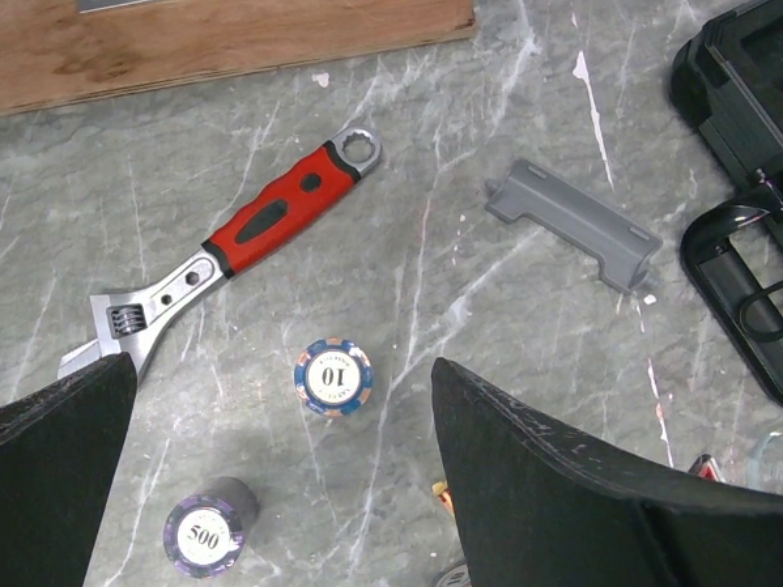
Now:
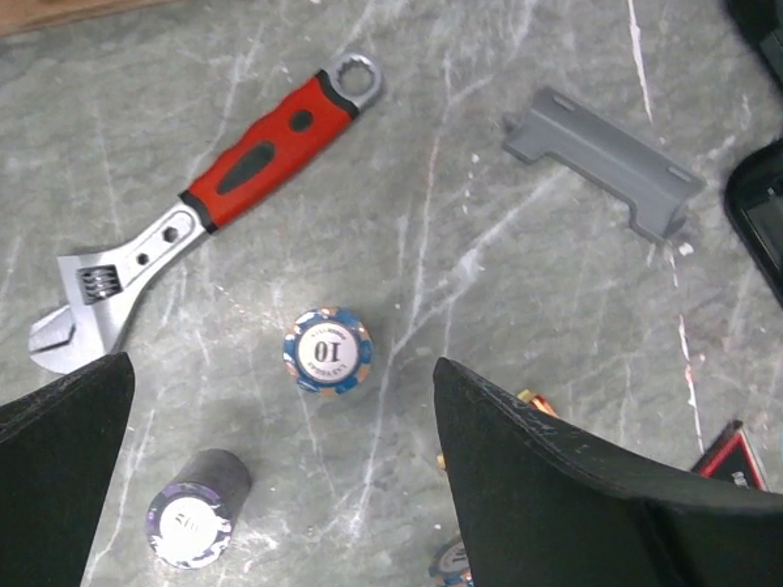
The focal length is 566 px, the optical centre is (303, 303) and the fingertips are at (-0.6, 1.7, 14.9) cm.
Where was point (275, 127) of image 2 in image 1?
[287, 187]
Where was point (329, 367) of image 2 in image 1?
[335, 391]
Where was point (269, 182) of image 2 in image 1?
[282, 234]
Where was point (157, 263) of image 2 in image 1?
[179, 303]
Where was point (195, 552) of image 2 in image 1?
[209, 560]
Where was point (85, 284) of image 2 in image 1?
[113, 320]
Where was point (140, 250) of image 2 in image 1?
[164, 291]
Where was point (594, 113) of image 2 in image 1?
[563, 181]
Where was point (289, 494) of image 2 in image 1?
[293, 522]
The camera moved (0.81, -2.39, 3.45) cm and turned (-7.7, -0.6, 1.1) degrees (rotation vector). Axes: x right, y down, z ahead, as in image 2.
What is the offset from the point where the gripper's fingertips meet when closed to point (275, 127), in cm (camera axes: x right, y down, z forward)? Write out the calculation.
Match in image 1: (287, 187)
Lens distortion: small
Corrected for the turn = (287, 187) rotated by (7.7, 0.6, -1.1) degrees = (289, 105)
Shift in y = 105 - 127 = -22 px
Pixels from centre = 105 - 303 = -198 px
Depth = (focal length · move down - pixels from centre · move ahead) / shift = (566 · (-2.39) - (-198) · 3.45) / (-22) = (-1352.74 - (-683.1)) / (-22) = -669.64 / (-22) = 30.4 cm
Right of the camera = (x - centre x) · depth / focal length = (275 - 303) · 30.4 / 566 = -1.5 cm
Down from the camera = (y - centre y) · depth / focal length = (127 - 303) · 30.4 / 566 = -9.5 cm
From the fingertips = (right, down, depth) - fingertips = (-1.5, -9.5, 30.4) - (-0.6, 1.7, 14.9) = (-0.9, -11.2, 15.5) cm
Between the fingers? no
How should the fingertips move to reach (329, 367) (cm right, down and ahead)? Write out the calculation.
Match in image 1: (335, 391)
Lens distortion: small
Corrected for the turn = (335, 391) rotated by (7.7, 0.6, -1.1) degrees = (341, 314)
Shift in y = 314 - 367 = -53 px
Pixels from centre = 314 - 303 = 11 px
Depth = (focal length · move down - pixels from centre · move ahead) / shift = (566 · (-2.39) - 11 · 3.45) / (-53) = (-1352.74 - 37.95) / (-53) = -1390.69 / (-53) = 26.2 cm
Right of the camera = (x - centre x) · depth / focal length = (329 - 303) · 26.2 / 566 = 1.2 cm
Down from the camera = (y - centre y) · depth / focal length = (367 - 303) · 26.2 / 566 = 3.0 cm
From the fingertips = (right, down, depth) - fingertips = (1.2, 3.0, 26.2) - (-0.6, 1.7, 14.9) = (1.8, 1.3, 11.3) cm
Between the fingers? no
